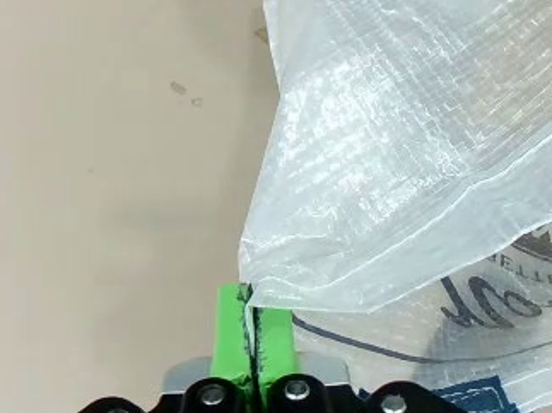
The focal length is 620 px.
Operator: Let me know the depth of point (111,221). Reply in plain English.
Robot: 36.2 cm from the camera.
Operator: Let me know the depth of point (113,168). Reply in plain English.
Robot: 35.9 cm from the camera.
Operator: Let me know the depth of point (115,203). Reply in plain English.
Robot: 36.1 cm from the camera.
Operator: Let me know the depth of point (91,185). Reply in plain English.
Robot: 36.1 cm from the camera.
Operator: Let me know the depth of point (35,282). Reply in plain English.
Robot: 37.0 cm from the camera.
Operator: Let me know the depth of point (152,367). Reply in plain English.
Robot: 36.9 cm from the camera.
